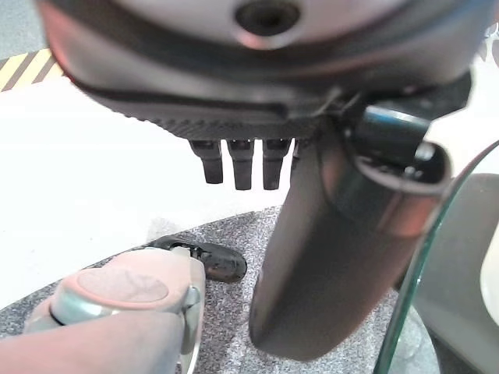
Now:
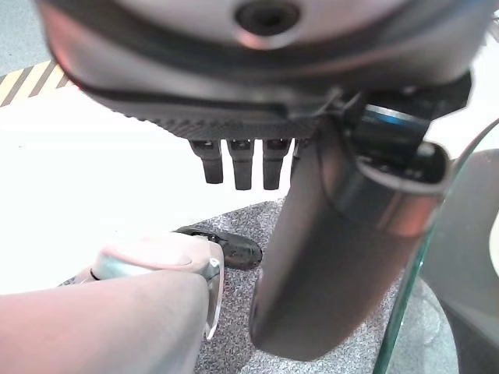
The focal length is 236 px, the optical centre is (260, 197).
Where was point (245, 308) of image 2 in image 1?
[228, 322]
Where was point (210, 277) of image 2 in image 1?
[189, 306]
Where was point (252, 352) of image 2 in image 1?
[233, 368]
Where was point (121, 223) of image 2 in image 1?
[97, 230]
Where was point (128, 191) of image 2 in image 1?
[106, 196]
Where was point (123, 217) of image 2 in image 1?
[100, 224]
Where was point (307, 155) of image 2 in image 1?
on the gripper
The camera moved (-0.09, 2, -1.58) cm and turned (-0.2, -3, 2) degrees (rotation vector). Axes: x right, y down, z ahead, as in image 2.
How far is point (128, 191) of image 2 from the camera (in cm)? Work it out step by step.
Match in image 1: (106, 196)
Lens distortion: small
With the camera's turn undone = (106, 196) rotated by (0.2, 3, -2) degrees = (123, 200)
Disparity in y = 200 - 191 = 9 px, too small to triangulate
Depth: about 51.1 cm
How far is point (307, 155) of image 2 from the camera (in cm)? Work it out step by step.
Match in image 1: it moves with the camera, so can't triangulate
Depth: about 6.6 cm
